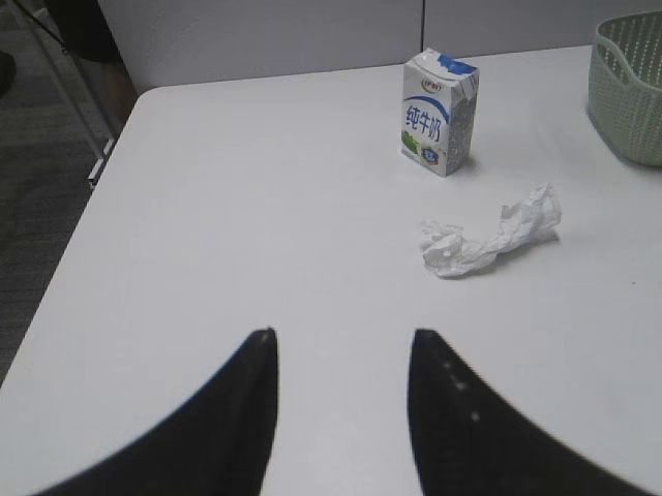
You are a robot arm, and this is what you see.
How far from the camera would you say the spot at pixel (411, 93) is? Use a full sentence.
The distance from the camera to the spot at pixel (411, 93) is 479mm.
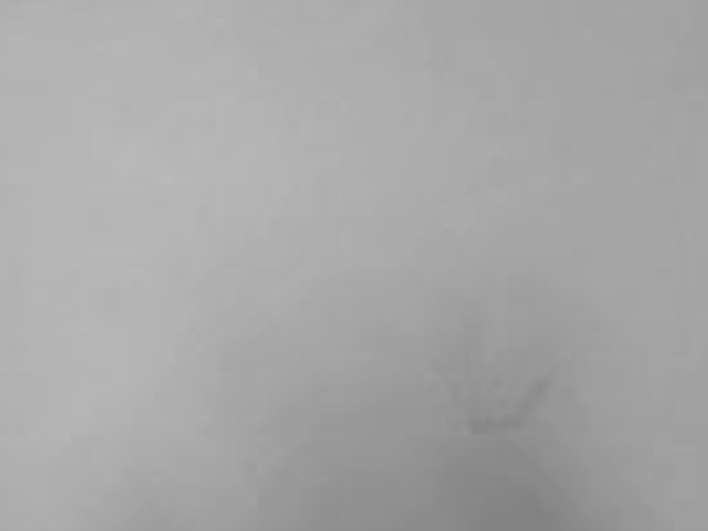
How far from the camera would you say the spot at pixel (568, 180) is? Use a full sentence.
The distance from the camera to the spot at pixel (568, 180) is 289mm.
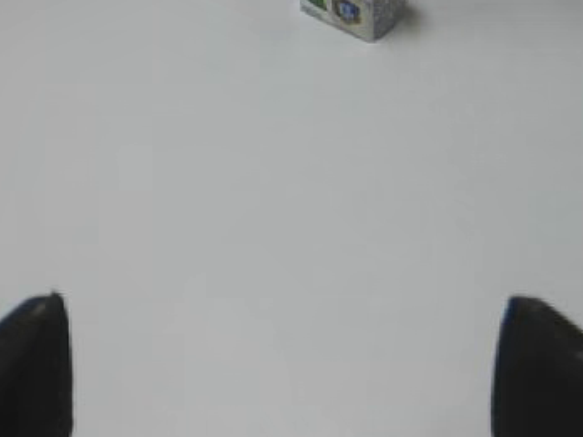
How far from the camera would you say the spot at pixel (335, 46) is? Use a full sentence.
The distance from the camera to the spot at pixel (335, 46) is 510mm.
